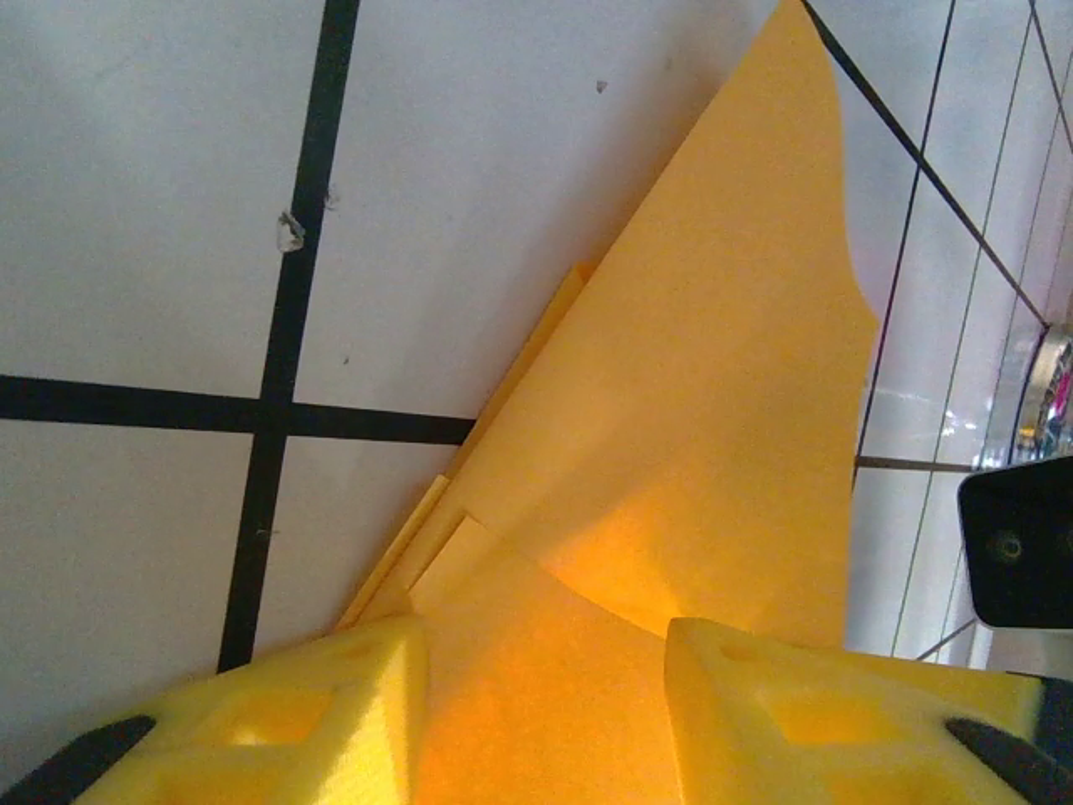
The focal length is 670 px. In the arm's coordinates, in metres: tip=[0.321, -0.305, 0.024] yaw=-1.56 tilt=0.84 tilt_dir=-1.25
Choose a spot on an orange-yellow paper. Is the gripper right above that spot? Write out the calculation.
Orange-yellow paper: pixel (664, 457)
Going straight down, the gripper lands at: (500, 624)
Gap right in the image ≈ 0.038 m
Gap up in the image ≈ 0.019 m
Image right, in the arm's axes = (cos(yaw), sin(yaw)) = (cos(-1.56), sin(-1.56)) = (0.011, -1.000)
Image up, in the arm's axes = (-sin(yaw), cos(yaw)) = (1.000, 0.011)
Move = gap right × image right + gap up × image up = 0.038 × (0.011, -1.000) + 0.019 × (1.000, 0.011) = (0.019, -0.038) m
Target = tip + move = (0.321, -0.305) + (0.019, -0.038) = (0.340, -0.343) m
Distance to move = √(0.019² + (-0.038)²) = 0.042 m
Lined up (within 0.02 m)? 0.042 ≥ 0.02, so no
